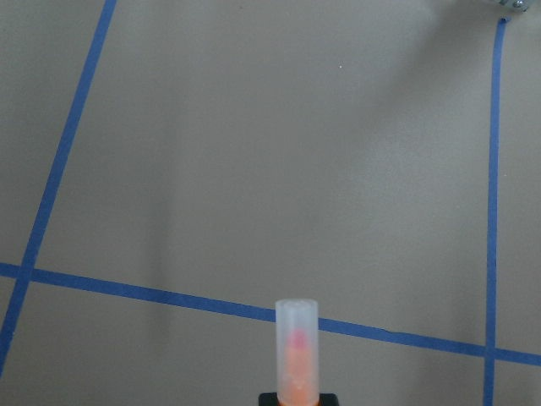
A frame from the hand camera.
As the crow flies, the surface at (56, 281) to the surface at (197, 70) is 22.0 centimetres.
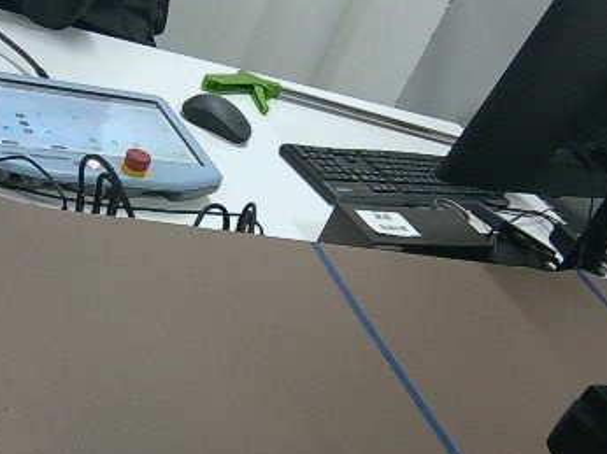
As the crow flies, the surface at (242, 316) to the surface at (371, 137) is 86.1 centimetres.
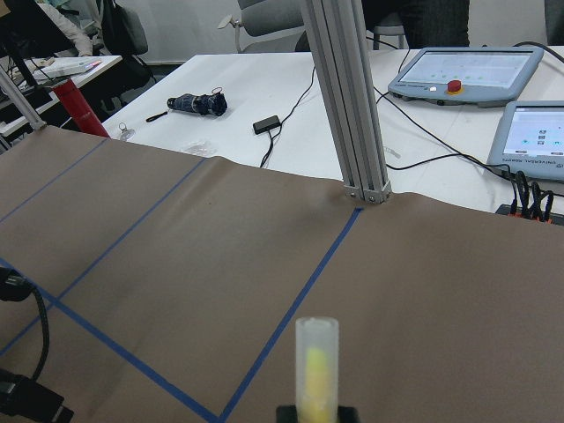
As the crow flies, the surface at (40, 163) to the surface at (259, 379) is 97.7 centimetres.
